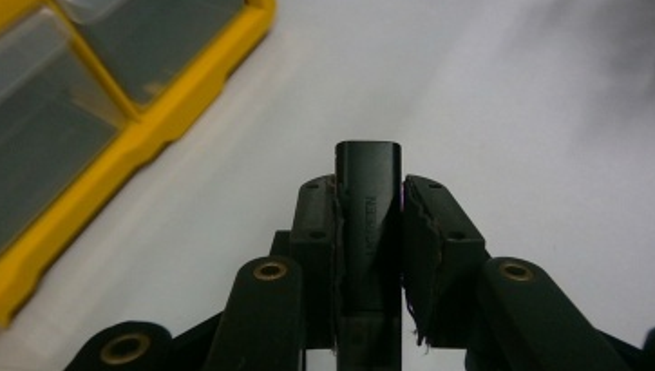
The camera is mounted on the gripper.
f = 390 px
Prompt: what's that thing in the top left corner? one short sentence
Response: it looks like a yellow storage case with see-through lids.

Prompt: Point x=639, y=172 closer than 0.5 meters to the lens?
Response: Yes.

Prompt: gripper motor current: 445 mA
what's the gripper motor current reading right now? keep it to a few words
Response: it's 445 mA

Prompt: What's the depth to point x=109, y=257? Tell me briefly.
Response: Estimated at 0.223 meters.

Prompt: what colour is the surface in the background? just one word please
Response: white

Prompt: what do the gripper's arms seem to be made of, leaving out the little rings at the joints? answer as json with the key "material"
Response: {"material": "plastic"}

